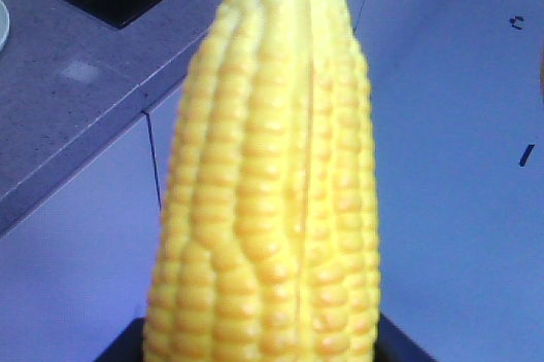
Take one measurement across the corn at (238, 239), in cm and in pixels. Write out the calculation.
True span: about 4.2 cm
Opposite edges: (161, 237), (378, 245)
Apparent span = sqrt((378 - 161)^2 + (245 - 237)^2) = 217 px
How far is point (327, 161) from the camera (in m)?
0.091
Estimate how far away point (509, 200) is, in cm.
140.7
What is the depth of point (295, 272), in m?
0.087
